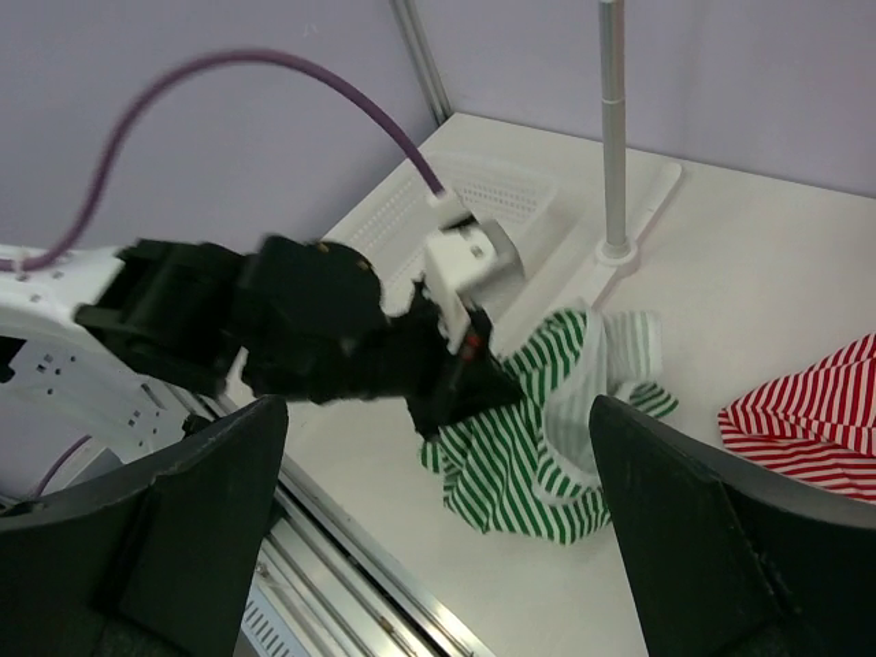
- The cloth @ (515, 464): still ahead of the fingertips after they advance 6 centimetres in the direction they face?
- Yes
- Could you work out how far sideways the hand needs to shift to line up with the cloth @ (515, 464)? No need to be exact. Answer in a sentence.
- With respect to the gripper tips, the lateral displacement of the cloth @ (515, 464) is 6 centimetres right.
